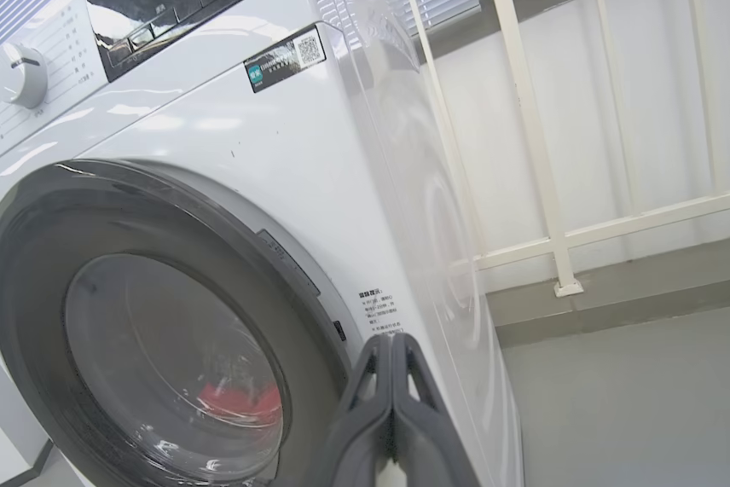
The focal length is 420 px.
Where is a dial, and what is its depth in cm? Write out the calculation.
Position in the image: (20, 62)
Endpoints: (13, 103), (27, 47)
Size in the image = sqrt((27 - 13)^2 + (103 - 47)^2) = 58 px
True size: about 5.7 cm
Depth = focal length * true size / size in the image = 420 * 5.7 / 58 = 41.3 cm
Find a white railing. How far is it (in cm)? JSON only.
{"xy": [641, 217], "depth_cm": 114.6}
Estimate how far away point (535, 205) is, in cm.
122.0
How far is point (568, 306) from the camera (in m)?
1.16
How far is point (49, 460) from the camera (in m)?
1.57
